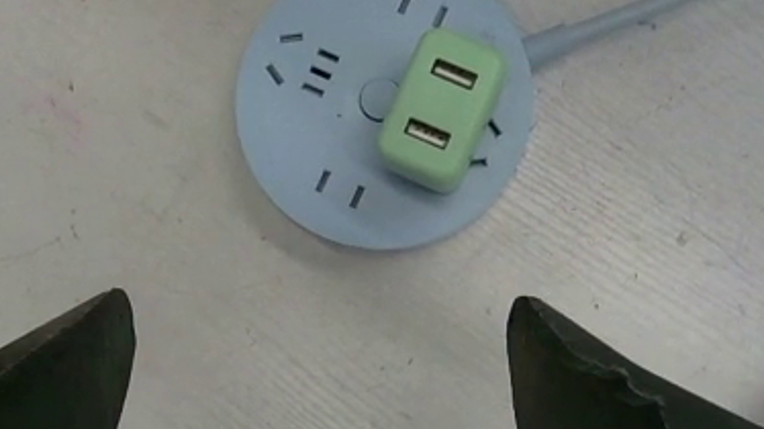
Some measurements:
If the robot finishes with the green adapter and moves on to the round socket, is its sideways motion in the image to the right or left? left
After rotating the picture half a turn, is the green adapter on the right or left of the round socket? left
